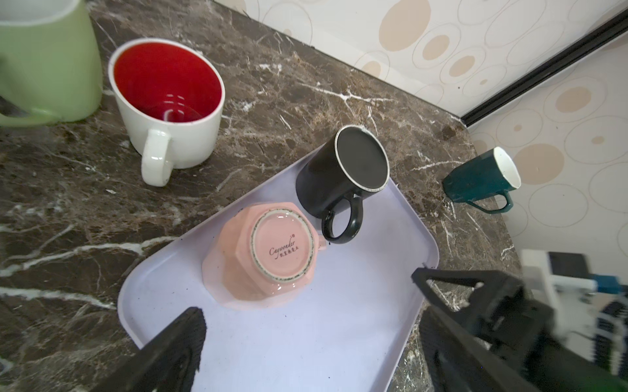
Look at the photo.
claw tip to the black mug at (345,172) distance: 155 mm
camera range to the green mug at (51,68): 157 mm
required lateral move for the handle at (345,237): Right
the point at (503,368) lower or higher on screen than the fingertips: Lower
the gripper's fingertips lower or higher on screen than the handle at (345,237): Lower
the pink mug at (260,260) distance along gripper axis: 46 mm
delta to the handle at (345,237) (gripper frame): 40 mm right, then 58 mm down, then 135 mm forward
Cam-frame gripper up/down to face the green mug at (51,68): Up
